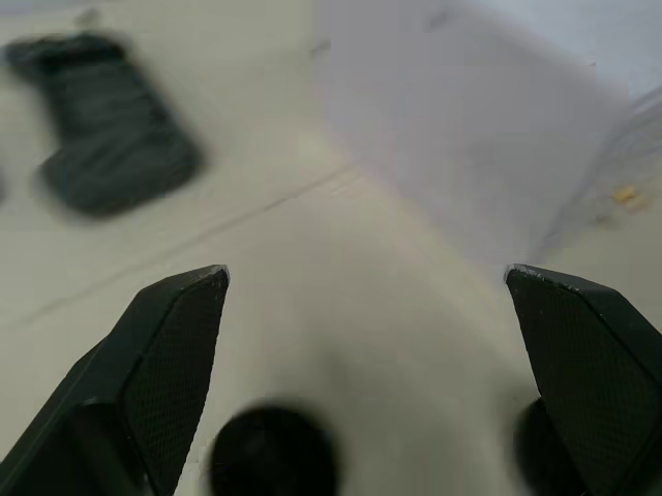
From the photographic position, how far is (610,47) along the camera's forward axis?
0.144m

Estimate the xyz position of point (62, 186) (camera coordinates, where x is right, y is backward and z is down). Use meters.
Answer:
(-0.156, -0.237, -0.034)

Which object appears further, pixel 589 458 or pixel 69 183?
pixel 69 183

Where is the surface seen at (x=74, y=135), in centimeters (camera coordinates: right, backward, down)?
(-17.0, -27.0, -7.3)

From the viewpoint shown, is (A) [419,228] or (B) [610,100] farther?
(A) [419,228]

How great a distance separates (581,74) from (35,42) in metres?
0.400

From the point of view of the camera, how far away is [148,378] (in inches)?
2.37

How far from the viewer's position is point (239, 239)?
0.243m

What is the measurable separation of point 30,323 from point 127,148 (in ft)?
0.380

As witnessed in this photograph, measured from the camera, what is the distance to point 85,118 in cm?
28.6

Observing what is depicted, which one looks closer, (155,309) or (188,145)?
(155,309)

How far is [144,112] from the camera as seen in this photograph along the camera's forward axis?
28.9 centimetres

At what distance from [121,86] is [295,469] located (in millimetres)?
301

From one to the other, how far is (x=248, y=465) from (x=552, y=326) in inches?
4.56

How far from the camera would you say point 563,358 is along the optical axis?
0.077 m

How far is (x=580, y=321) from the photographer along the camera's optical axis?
0.072m

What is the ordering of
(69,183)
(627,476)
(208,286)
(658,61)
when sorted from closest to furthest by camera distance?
(627,476) → (208,286) → (658,61) → (69,183)

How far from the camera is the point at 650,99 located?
0.140 metres

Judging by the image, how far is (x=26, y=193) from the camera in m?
0.267

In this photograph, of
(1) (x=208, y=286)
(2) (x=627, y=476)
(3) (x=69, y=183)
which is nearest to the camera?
(2) (x=627, y=476)

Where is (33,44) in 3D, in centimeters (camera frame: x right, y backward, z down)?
(-24.4, -33.4, -16.5)

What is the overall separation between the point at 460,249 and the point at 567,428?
0.562 feet

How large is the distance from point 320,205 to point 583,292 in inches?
7.92
